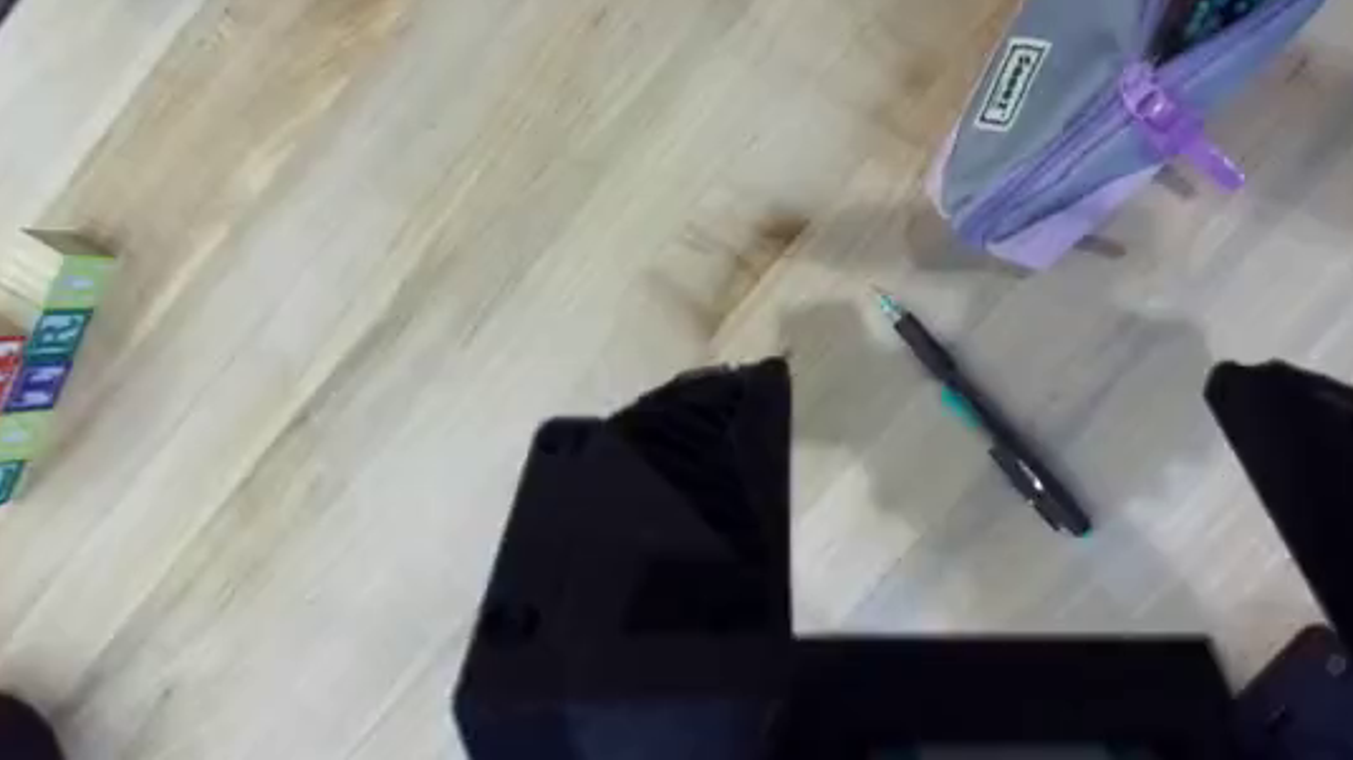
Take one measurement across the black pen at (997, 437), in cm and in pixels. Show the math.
True size ≈ 14.0 cm
Edges: (878, 300), (1081, 535)
Apparent size = √((1081 - 878)² + (535 - 300)²) = 311 px
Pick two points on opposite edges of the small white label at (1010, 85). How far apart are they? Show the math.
True size ≈ 4.1 cm
Edges: (991, 130), (1032, 38)
Apparent size = √((1032 - 991)² + (130 - 38)²) = 101 px
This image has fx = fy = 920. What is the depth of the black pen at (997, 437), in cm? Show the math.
Depth = focal length × true size / apparent size = 920 × 14.0 / 311 = 41.4 cm
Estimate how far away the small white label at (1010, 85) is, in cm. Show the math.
Depth = focal length × true size / apparent size = 920 × 4.1 / 101 = 37.3 cm
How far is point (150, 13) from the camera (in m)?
0.487
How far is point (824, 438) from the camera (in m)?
0.439
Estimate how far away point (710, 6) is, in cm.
44.5
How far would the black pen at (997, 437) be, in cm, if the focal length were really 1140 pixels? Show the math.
Depth = focal length × true size / apparent size = 1140 × 14.0 / 311 = 51.3 cm
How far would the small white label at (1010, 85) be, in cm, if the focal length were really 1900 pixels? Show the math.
Depth = focal length × true size / apparent size = 1900 × 4.1 / 101 = 77.1 cm
